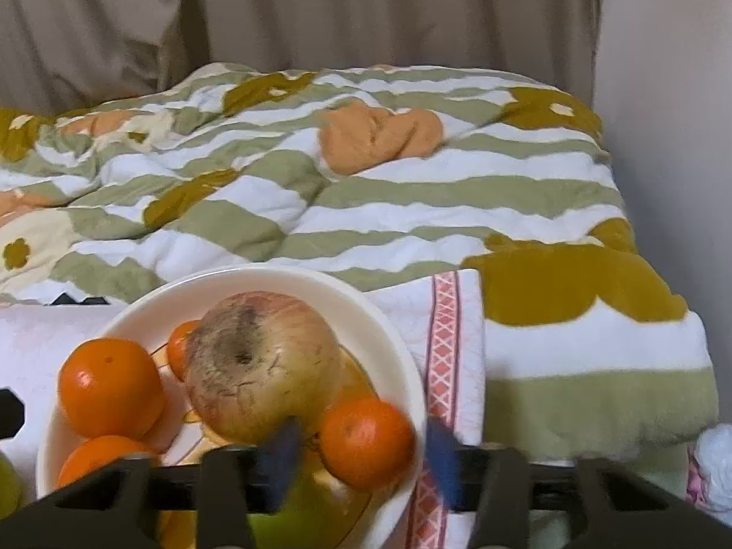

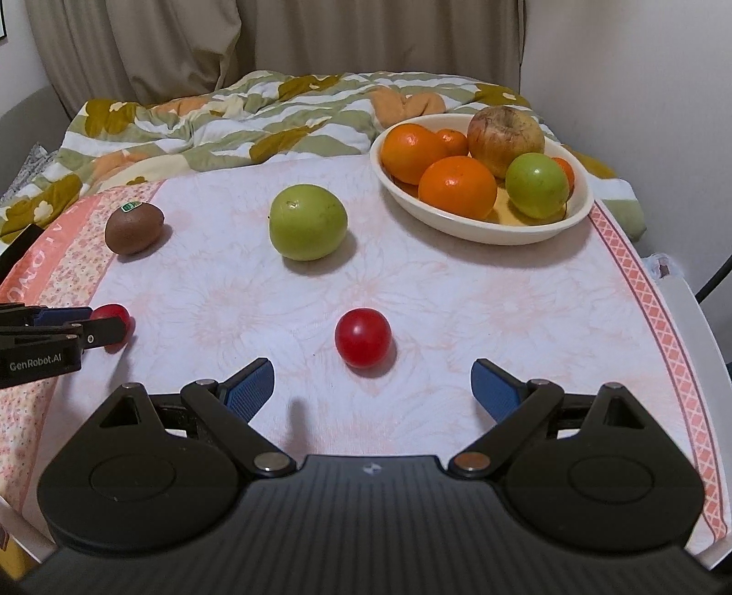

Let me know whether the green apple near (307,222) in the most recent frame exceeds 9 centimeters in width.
No
